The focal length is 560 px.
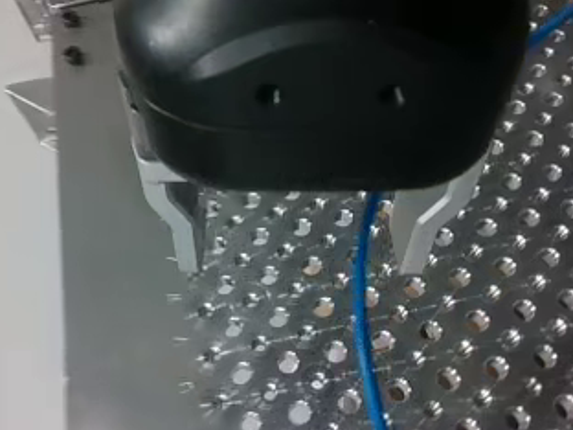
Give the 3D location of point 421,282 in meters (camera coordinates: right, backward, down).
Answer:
(0.058, -0.244, 0.029)

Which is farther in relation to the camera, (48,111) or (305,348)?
(48,111)

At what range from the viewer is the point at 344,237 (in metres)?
0.256

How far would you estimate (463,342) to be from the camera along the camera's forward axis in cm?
23.1

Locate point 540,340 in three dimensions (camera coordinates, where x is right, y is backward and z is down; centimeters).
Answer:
(10.3, -23.0, 5.1)

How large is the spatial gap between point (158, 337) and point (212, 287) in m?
0.031

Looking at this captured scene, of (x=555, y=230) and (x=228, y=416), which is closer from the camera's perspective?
(x=228, y=416)

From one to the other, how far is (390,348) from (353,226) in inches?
2.29

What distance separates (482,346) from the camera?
23.0cm

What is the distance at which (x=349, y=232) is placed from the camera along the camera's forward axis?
0.843 feet

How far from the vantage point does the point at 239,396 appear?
8.74 inches

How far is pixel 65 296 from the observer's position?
24.7 centimetres

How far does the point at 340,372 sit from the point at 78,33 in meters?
0.243

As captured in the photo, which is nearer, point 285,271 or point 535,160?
point 285,271

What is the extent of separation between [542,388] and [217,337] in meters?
0.130

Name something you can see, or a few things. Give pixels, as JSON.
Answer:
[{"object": "blue cable", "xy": [359, 300]}]

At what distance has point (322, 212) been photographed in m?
0.263

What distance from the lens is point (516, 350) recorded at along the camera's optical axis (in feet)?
0.751
